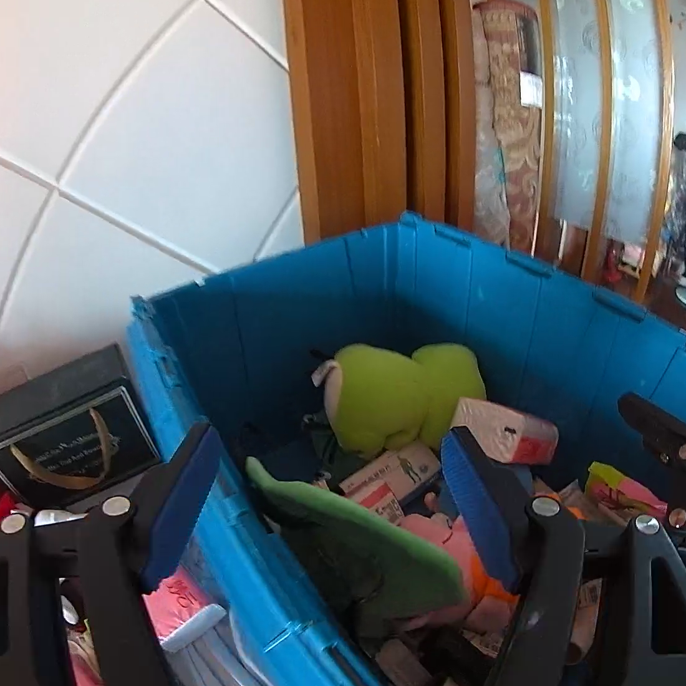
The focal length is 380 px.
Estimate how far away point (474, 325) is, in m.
0.46
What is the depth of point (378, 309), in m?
0.56
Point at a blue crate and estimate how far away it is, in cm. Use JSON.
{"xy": [222, 348], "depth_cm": 44.9}
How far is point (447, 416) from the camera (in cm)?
41.2
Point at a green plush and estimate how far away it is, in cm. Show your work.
Pixel: (385, 398)
Edge pixels: (394, 351), (407, 444)
Span in pixels = sqrt((407 - 394)**2 + (444 - 351)**2) = 94 px
Real span ~ 11.1 cm
Distance from the camera = focal length * real span / span in pixels = 380 * 11.1 / 94 = 44.9 cm
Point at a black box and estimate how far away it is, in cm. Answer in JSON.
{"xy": [42, 424], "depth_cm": 39.1}
